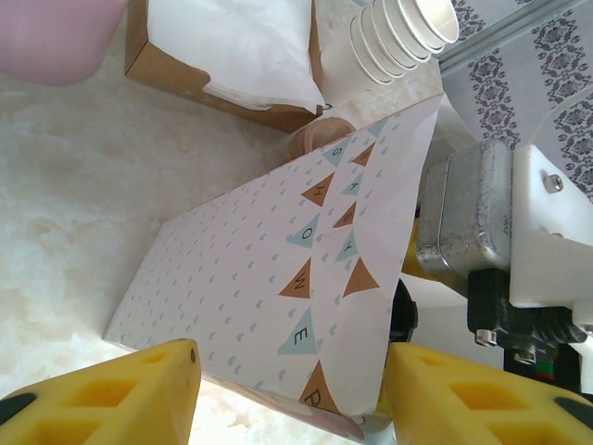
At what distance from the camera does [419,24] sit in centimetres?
35.3

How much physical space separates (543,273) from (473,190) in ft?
0.093

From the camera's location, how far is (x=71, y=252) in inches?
11.11

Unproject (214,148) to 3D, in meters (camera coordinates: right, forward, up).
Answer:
(-0.081, 0.388, 0.082)

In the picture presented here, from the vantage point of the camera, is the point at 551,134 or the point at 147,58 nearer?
the point at 147,58

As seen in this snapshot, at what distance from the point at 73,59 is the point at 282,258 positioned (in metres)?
0.255

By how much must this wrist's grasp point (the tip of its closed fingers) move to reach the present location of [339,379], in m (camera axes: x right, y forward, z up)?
(0.012, -0.001, -0.005)

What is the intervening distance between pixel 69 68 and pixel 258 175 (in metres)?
0.203

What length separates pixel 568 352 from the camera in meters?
0.128

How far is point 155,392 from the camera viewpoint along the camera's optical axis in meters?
0.066

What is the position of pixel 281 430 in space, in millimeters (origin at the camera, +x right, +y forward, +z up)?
(-9, 368, -208)

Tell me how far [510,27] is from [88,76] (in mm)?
838

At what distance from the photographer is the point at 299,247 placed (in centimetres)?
13.9

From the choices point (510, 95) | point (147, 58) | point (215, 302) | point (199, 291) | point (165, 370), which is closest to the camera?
point (165, 370)

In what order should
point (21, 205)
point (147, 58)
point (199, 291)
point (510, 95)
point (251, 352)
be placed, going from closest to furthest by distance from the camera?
point (251, 352) → point (199, 291) → point (21, 205) → point (147, 58) → point (510, 95)

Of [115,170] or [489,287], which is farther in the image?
[115,170]

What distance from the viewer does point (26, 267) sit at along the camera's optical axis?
0.858 ft

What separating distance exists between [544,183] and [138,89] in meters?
0.347

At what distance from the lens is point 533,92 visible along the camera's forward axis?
74.3 centimetres

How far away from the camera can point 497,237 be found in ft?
0.301

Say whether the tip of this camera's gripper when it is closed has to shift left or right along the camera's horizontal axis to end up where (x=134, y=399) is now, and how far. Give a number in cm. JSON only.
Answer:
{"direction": "left", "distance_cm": 2.8}

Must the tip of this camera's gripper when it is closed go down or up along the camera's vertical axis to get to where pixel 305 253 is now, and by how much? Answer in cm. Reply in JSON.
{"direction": "up", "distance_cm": 2.4}

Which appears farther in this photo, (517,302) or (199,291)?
(199,291)

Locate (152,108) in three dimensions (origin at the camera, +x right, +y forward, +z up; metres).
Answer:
(-0.134, 0.352, 0.113)

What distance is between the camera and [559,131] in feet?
2.309

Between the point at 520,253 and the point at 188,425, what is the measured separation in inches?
3.58

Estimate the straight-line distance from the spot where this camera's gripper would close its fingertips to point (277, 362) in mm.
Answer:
23
